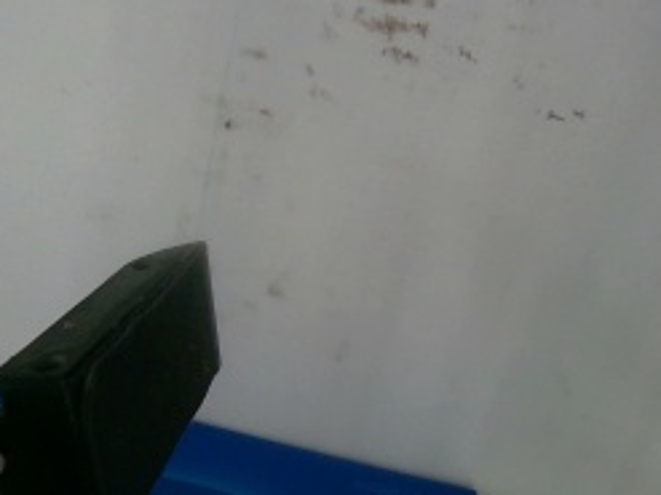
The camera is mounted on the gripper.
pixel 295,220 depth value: 26 centimeters.
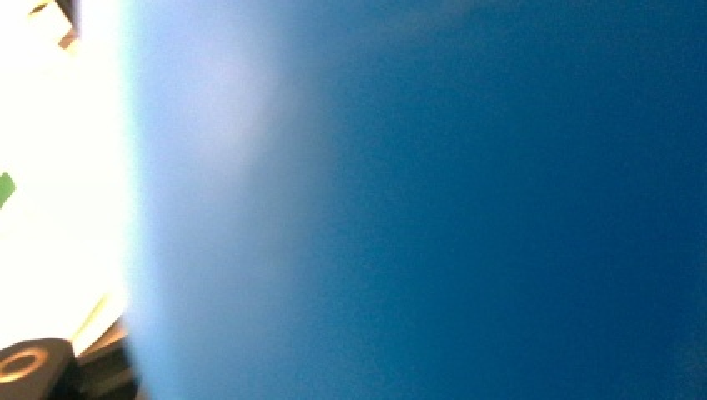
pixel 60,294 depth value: 26 centimeters.
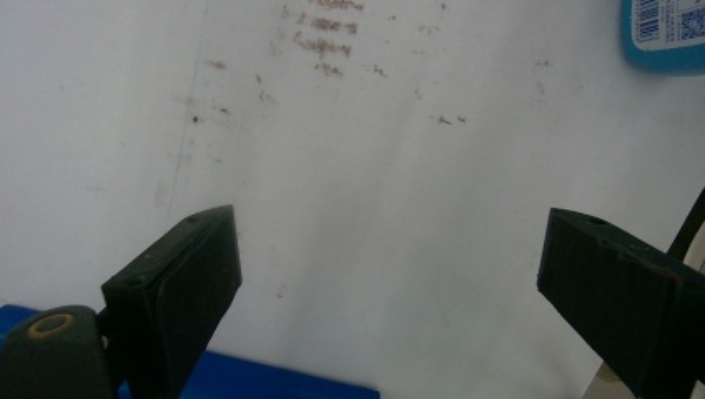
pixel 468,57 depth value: 19 centimeters.
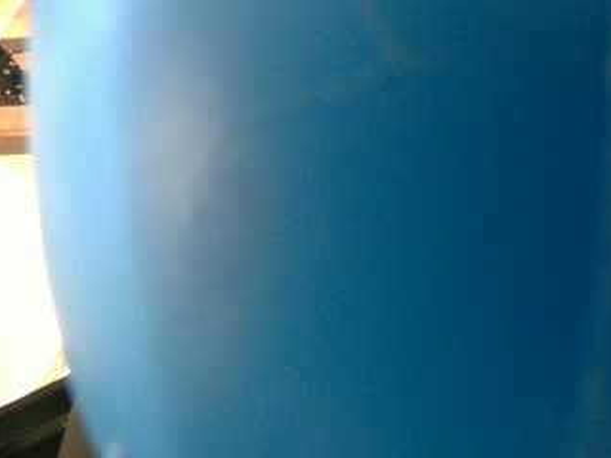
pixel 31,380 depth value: 32 centimeters.
